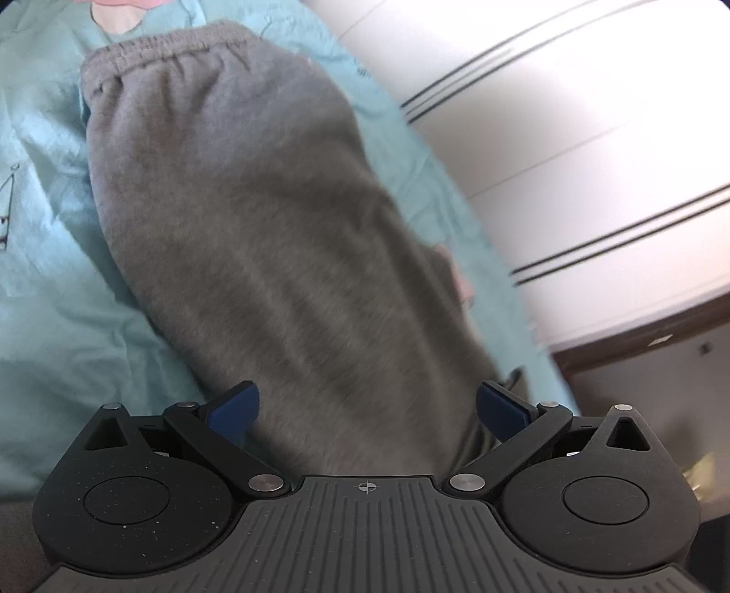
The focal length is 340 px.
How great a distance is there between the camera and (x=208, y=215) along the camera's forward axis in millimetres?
184

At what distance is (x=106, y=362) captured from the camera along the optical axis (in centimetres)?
12.1

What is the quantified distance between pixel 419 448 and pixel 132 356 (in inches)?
9.33

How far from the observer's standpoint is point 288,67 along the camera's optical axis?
0.213m

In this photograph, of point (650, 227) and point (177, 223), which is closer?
point (177, 223)

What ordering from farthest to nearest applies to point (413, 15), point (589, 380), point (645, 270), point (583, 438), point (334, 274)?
point (589, 380)
point (645, 270)
point (413, 15)
point (334, 274)
point (583, 438)

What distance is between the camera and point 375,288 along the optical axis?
0.278 meters

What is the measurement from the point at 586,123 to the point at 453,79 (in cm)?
52.8

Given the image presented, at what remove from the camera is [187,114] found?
173 millimetres

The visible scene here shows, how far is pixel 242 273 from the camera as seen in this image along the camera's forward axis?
0.196 metres

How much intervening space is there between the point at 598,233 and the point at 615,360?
1830 millimetres

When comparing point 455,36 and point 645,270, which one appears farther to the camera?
point 645,270

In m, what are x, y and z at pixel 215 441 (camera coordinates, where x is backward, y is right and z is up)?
(-0.073, -0.038, -0.035)

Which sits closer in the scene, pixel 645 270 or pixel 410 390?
pixel 410 390

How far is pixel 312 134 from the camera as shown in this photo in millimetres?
234

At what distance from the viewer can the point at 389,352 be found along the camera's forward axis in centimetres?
27.3

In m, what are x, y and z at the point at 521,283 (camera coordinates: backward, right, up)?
(-1.442, 0.694, 0.080)

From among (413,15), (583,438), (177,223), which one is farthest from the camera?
(413,15)

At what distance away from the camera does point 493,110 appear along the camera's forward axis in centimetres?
104.9

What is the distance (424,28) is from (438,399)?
125.5cm

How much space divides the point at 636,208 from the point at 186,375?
59.92 inches

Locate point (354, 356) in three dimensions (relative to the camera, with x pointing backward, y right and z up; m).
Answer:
(-0.247, -0.011, -0.041)

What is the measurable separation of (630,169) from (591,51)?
18.92 inches
